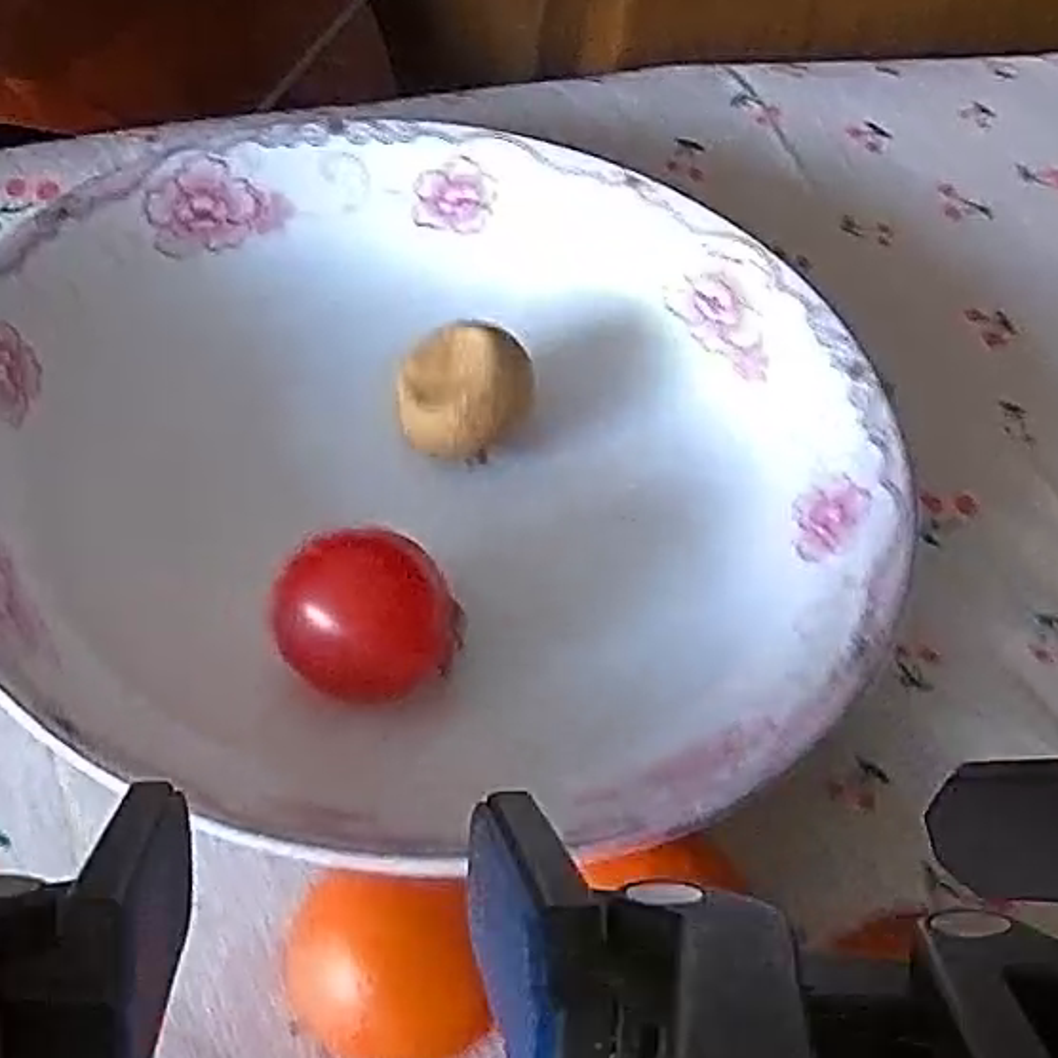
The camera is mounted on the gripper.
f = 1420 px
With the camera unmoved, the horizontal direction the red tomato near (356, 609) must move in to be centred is right.
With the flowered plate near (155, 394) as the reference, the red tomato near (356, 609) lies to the right in the picture.
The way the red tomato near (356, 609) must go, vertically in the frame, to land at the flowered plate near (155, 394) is up.
